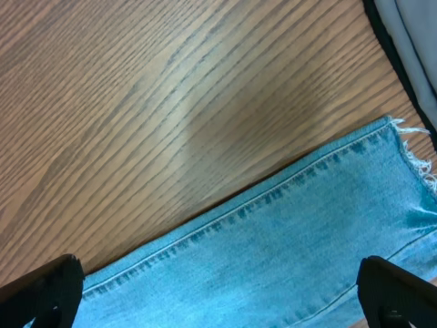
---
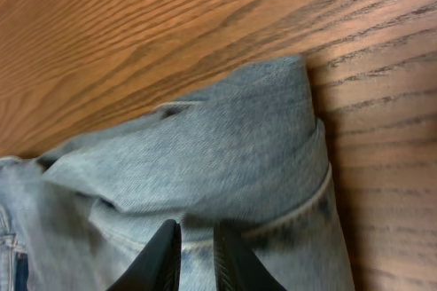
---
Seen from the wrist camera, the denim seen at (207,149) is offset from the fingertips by 0.005 m right.
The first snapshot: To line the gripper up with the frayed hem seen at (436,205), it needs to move 0.202 m right.
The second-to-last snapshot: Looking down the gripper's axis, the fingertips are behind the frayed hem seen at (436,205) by 0.163 m.
